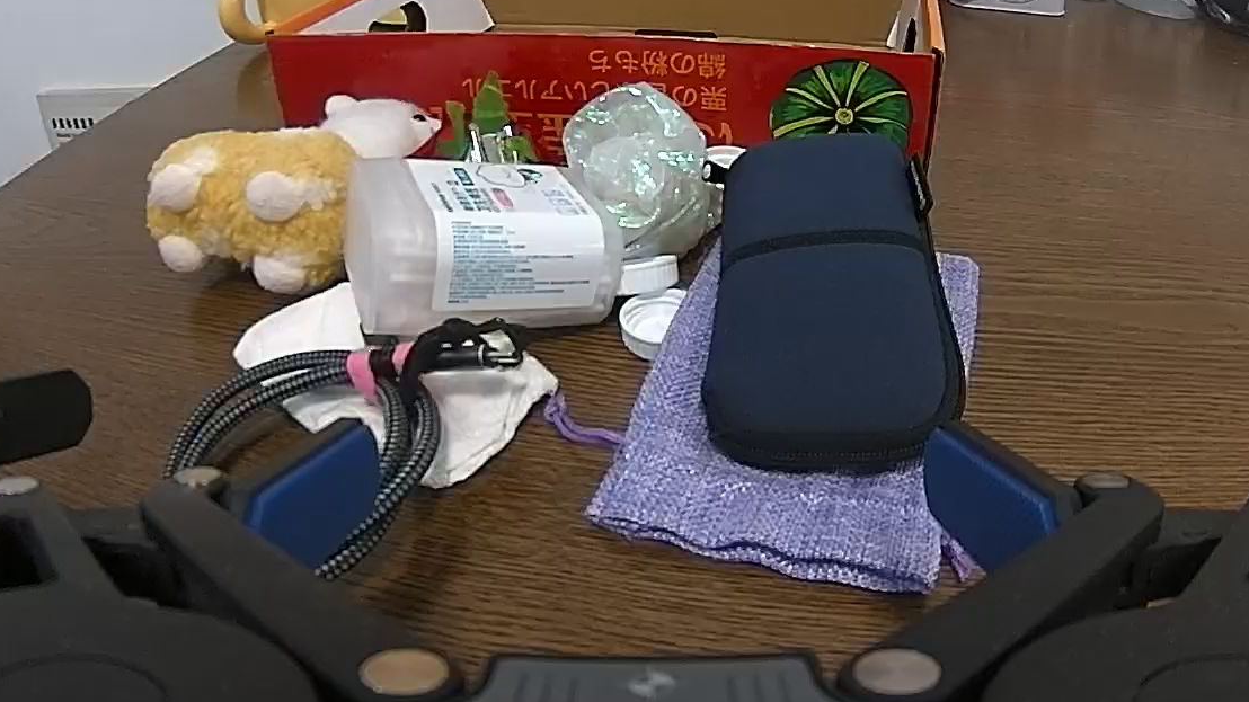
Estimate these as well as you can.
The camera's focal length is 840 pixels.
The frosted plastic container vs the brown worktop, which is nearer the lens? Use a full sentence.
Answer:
Between the frosted plastic container and the brown worktop, the one that comes first in depth is the frosted plastic container.
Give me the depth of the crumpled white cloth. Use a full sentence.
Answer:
In this image, the depth of the crumpled white cloth is roughly 24 centimetres.
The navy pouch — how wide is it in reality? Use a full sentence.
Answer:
To fit around the navy pouch, the fingers should spread 7 centimetres.
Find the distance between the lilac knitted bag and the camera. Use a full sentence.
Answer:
The depth of the lilac knitted bag is 21 centimetres.
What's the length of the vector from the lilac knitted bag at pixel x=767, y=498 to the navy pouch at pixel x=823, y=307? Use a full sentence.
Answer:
Measured point to point, the lilac knitted bag and the navy pouch are 6 centimetres apart.
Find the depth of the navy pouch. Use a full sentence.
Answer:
By my estimate, the navy pouch is 24 centimetres from the camera.
